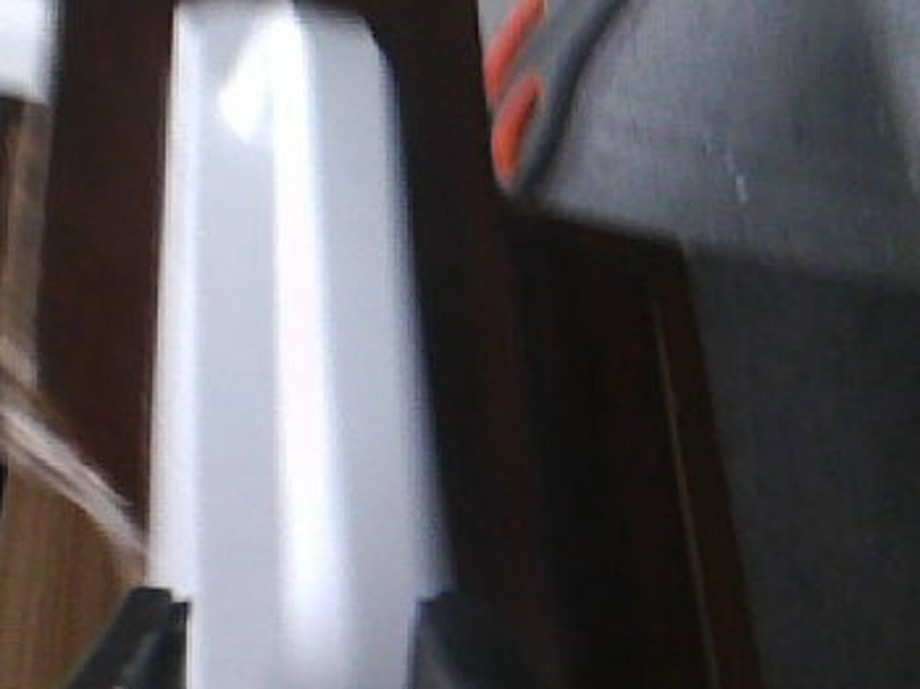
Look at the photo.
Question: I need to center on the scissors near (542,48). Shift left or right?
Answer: Right

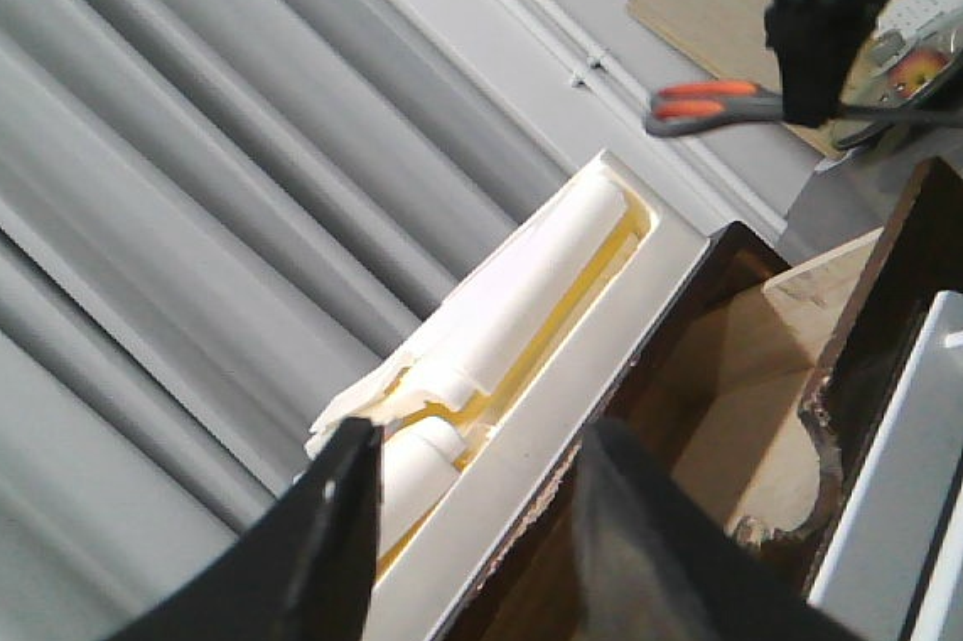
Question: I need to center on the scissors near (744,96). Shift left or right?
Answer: Right

